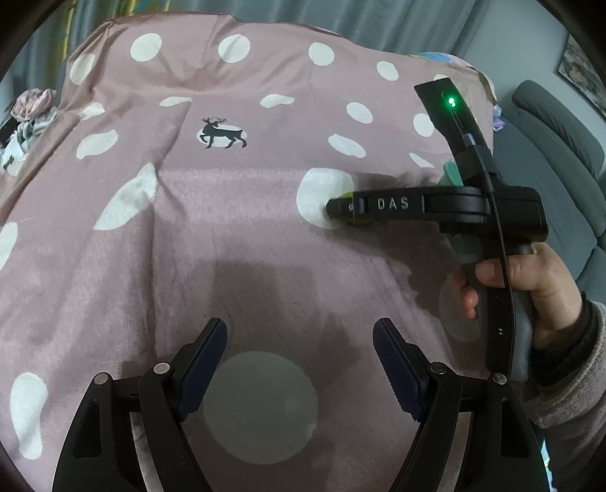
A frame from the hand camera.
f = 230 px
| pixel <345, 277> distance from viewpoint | 19 centimeters. |
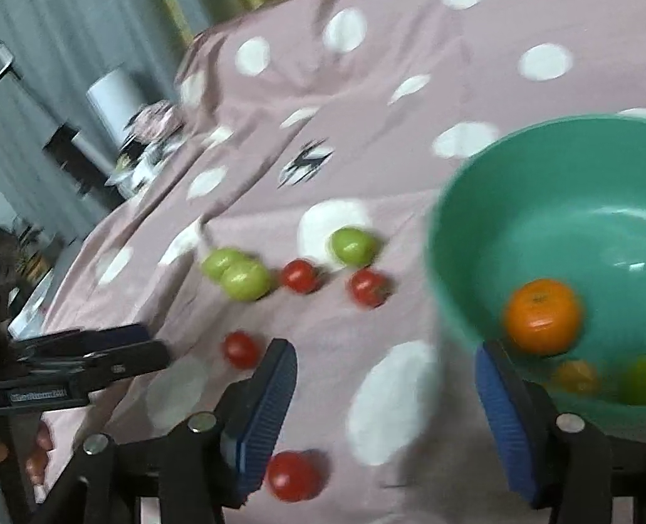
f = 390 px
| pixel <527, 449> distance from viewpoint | 6 centimeters. |
